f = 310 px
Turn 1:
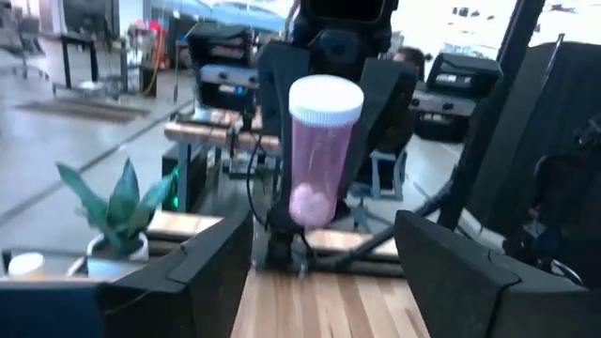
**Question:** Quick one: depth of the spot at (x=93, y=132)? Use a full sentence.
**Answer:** The z-distance from the camera to the spot at (x=93, y=132) is 3.63 m.

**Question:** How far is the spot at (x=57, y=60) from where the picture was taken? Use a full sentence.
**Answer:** From where the picture was taken, the spot at (x=57, y=60) is about 5.08 m away.

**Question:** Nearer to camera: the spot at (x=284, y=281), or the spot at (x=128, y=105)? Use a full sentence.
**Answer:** Of the spot at (x=284, y=281) and the spot at (x=128, y=105), the one in front from the camera's view is the spot at (x=284, y=281).

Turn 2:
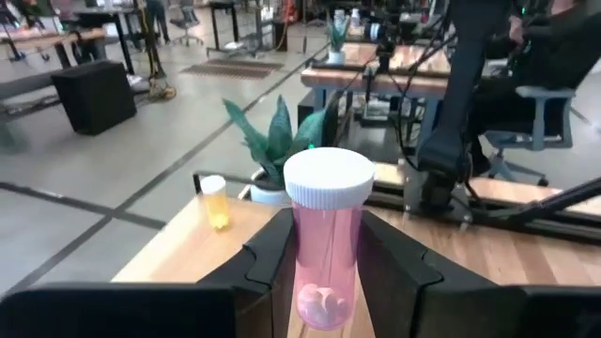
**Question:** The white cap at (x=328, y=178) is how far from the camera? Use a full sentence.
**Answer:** The white cap at (x=328, y=178) lies at roughly 0.09 m from the camera.

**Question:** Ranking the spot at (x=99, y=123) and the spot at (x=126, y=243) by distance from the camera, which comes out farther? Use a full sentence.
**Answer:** Out of the spot at (x=99, y=123) and the spot at (x=126, y=243), the one further from the camera is the spot at (x=99, y=123).

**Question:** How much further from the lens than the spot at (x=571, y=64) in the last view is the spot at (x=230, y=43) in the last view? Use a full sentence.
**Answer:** Relative to the camera, the spot at (x=230, y=43) in the last view is deeper than the spot at (x=571, y=64) in the last view by 5.33 m.

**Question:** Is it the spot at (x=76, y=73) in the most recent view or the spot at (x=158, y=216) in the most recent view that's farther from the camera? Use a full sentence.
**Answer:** Seen from the camera, of the spot at (x=76, y=73) in the most recent view and the spot at (x=158, y=216) in the most recent view the further one is the spot at (x=76, y=73) in the most recent view.

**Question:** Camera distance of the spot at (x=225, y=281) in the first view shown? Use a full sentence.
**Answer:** The range from the camera to the spot at (x=225, y=281) in the first view shown is 0.08 m.

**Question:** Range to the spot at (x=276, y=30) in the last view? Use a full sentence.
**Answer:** Relative to the camera, the spot at (x=276, y=30) in the last view sits at a depth of 5.70 m.

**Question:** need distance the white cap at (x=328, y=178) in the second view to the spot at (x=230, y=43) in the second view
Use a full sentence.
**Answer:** From the white cap at (x=328, y=178) in the second view to the spot at (x=230, y=43) in the second view it is 6.32 m.

